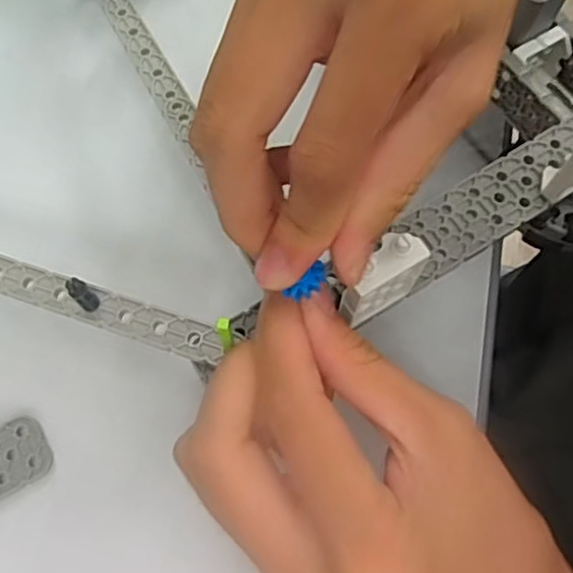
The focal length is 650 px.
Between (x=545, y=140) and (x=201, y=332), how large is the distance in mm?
149

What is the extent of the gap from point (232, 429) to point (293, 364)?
0.02 meters

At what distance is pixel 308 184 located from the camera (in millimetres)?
155

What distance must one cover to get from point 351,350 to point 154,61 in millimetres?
145

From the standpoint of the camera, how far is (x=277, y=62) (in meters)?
0.15

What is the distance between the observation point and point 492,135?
327mm

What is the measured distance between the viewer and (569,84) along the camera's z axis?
11.38 inches

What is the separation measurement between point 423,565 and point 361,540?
0.60 inches

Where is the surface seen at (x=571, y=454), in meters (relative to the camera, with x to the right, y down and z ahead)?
(0.155, 0.090, 0.383)

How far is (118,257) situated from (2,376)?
69mm

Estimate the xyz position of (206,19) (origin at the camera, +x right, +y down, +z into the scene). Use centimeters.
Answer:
(-4.4, -14.4, 33.2)

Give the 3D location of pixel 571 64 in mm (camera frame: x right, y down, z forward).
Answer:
(122, -97, 282)

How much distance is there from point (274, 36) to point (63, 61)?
0.21 metres

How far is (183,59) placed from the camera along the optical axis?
32.1 cm

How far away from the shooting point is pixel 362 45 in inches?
5.47

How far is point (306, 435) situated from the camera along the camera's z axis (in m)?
0.17

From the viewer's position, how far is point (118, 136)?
30.2 cm

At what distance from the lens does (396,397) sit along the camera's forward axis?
192 mm
